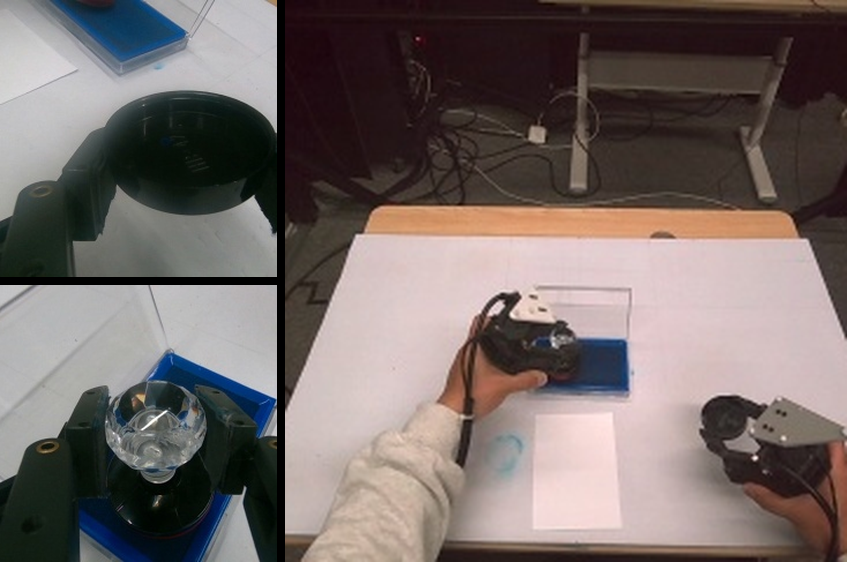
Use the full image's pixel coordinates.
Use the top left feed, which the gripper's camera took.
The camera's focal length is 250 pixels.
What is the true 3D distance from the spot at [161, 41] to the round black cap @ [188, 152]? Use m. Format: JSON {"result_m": 0.174}
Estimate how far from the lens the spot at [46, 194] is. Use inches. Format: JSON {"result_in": 2.7}
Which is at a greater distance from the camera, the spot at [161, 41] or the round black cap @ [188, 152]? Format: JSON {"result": "spot at [161, 41]"}
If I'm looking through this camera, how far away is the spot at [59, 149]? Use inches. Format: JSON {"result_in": 6.4}
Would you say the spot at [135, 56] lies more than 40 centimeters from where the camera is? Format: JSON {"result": false}
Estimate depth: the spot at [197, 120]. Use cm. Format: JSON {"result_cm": 8.7}
